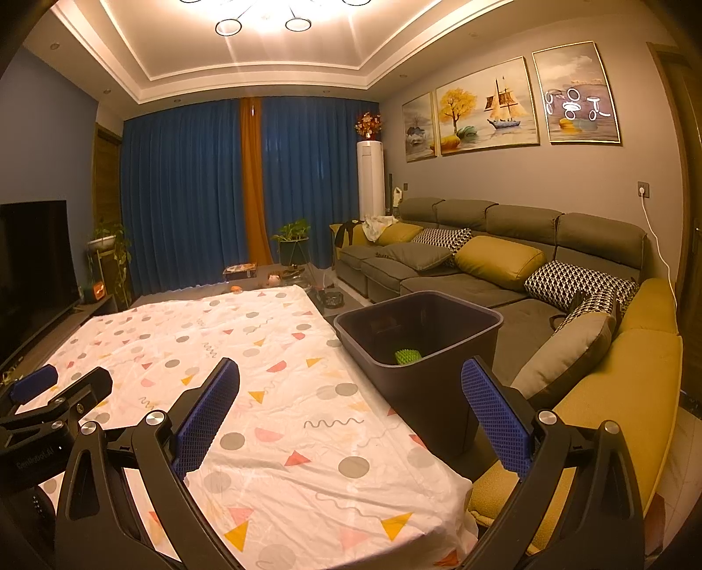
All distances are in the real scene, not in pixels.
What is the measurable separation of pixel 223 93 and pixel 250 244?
2004 mm

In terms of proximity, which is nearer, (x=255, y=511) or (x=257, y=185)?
(x=255, y=511)

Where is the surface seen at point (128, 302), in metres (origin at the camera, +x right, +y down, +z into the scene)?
(-2.171, 0.150, 2.022)

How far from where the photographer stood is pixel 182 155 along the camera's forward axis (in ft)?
8.527

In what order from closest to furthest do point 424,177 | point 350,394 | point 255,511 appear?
1. point 255,511
2. point 350,394
3. point 424,177

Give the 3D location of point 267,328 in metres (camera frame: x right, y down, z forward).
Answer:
(-0.170, 0.087, 0.548)

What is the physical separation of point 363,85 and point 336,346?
139.62 inches

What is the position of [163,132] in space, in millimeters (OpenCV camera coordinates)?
(-2331, -1946, 2404)

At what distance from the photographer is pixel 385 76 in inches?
95.17

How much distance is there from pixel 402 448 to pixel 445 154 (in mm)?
2773

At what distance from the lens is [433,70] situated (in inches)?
84.34

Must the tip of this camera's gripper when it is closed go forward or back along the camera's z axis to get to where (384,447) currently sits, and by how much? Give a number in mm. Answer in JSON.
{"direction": "forward", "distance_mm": 122}

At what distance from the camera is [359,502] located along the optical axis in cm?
18.8

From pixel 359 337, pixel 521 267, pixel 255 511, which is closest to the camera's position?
pixel 255 511

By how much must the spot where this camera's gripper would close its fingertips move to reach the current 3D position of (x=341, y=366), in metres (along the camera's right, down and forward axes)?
(-0.014, 0.088, 0.284)

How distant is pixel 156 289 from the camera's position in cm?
285.1

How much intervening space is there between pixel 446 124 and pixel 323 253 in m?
2.217

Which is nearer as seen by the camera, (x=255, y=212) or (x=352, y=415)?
(x=352, y=415)

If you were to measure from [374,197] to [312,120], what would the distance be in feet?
4.420

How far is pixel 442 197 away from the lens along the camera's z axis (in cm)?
259.0

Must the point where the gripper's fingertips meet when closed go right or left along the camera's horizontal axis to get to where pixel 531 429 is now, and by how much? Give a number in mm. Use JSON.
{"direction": "right", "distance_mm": 53}

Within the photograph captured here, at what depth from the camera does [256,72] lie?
7.558 feet

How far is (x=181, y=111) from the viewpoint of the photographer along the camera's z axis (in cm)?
241.5

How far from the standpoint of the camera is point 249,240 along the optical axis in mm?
3178

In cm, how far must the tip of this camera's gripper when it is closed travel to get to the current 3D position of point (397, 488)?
17.2

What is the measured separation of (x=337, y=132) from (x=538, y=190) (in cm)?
266.6

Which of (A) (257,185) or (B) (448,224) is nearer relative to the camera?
(B) (448,224)
